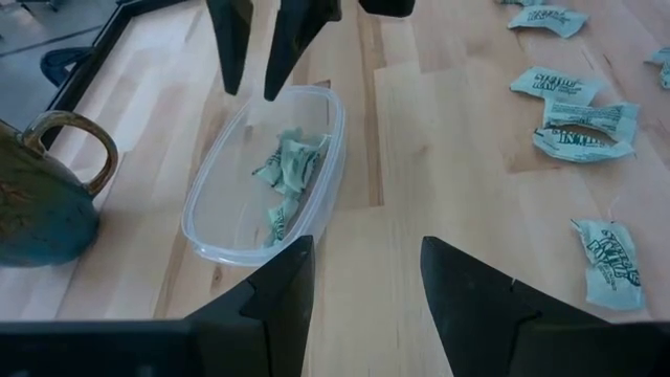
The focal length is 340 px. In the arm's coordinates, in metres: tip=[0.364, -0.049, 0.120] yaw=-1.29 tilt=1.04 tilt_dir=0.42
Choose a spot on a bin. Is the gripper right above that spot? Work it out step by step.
Bin: at (215, 199)
Spot straight below the gripper: (399, 344)
Gap right in the picture ≈ -0.145 m
Gap up in the picture ≈ 0.126 m
Picture right, in the arm's axes = (cos(yaw), sin(yaw)) = (cos(-1.29), sin(-1.29)) = (0.277, -0.961)
Picture up, in the arm's axes = (-sin(yaw), cos(yaw)) = (0.961, 0.277)
Move = gap right × picture right + gap up × picture up = -0.145 × (0.277, -0.961) + 0.126 × (0.961, 0.277) = (0.081, 0.174) m
New position = tip + move = (0.364, -0.049) + (0.081, 0.174) = (0.445, 0.125) m
Distance to move = √(0.081² + 0.174²) = 0.192 m
Lined up (within 0.02 m)? 0.192 ≥ 0.02, so no
